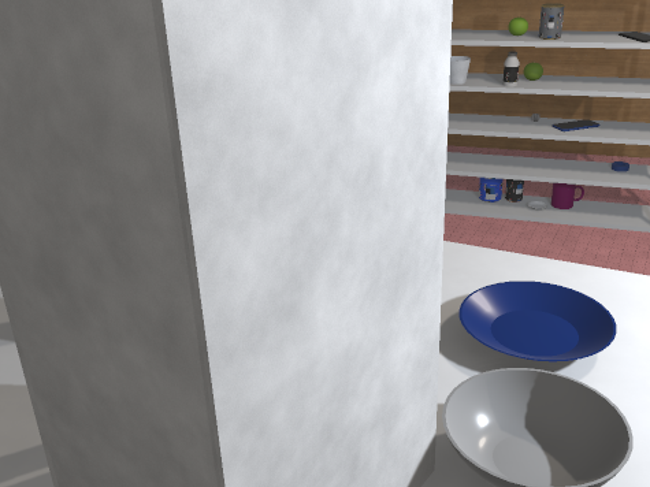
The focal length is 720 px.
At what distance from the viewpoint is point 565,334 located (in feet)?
2.76

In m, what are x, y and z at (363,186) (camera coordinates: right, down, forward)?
(0.023, -0.035, 0.441)

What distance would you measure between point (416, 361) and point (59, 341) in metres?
0.27

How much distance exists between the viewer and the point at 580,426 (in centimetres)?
67.8

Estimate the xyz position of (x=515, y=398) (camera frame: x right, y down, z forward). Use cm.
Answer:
(18.6, 15.2, 71.0)

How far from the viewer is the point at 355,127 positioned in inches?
16.48

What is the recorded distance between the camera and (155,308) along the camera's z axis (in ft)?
1.20

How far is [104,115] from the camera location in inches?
12.98

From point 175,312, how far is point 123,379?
84 millimetres

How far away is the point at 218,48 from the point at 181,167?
5.5 cm

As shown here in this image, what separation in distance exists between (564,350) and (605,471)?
0.21m

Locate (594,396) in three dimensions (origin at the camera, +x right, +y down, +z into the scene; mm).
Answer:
(251, 142, 676)

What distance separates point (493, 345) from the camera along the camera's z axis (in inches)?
31.80

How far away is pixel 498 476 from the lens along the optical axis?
58.3 centimetres

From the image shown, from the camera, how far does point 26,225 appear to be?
1.354ft

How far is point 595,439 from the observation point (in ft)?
2.17

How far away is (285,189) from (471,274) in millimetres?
652
